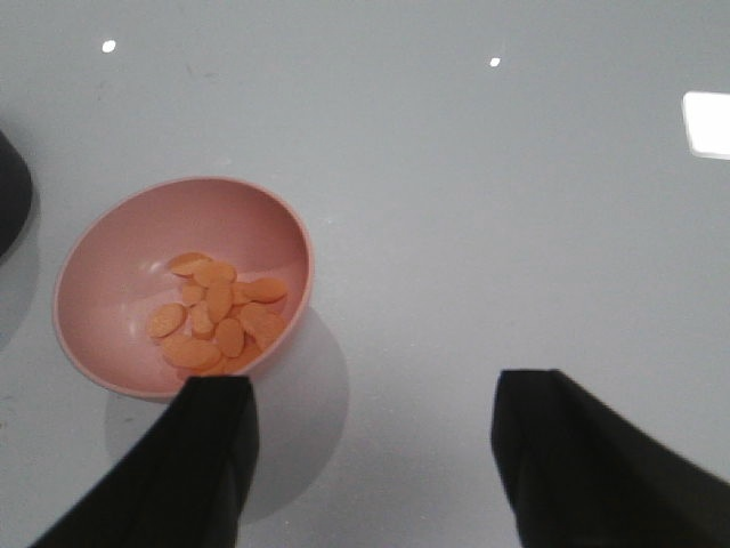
the spot at pixel (136, 368) vs the spot at pixel (601, 111) farther	the spot at pixel (601, 111)
depth of the spot at pixel (629, 88)	17.2 inches
camera depth of the spot at pixel (500, 303)	13.3 inches
closer to viewer the spot at pixel (309, 48) vs the spot at pixel (300, 378)	the spot at pixel (300, 378)
the spot at pixel (137, 238) depth estimate	13.1 inches
3D distance between the spot at pixel (137, 238) and the spot at pixel (300, 378)	5.0 inches
